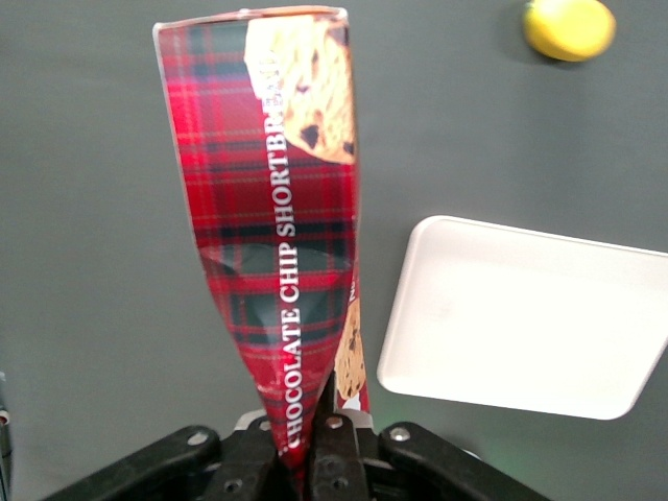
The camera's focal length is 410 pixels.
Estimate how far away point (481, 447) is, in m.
0.63
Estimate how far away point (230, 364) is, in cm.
57.4
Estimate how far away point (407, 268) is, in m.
0.52
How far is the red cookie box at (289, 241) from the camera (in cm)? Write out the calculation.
Actual size: about 3.6 cm
Edge pixels: (199, 256), (356, 231)
Size in the image = sqrt((356 - 199)^2 + (256 - 231)^2) = 159 px
Distance = focal length * actual size / size in the image = 410 * 3.6 / 159 = 9.3 cm
